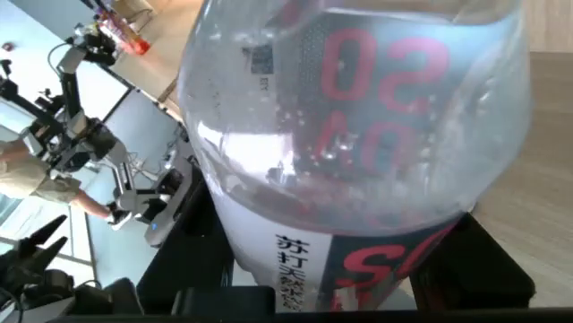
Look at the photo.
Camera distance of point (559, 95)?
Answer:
16.6 inches
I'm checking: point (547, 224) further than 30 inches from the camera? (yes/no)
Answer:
No
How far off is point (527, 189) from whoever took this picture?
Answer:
15.6 inches
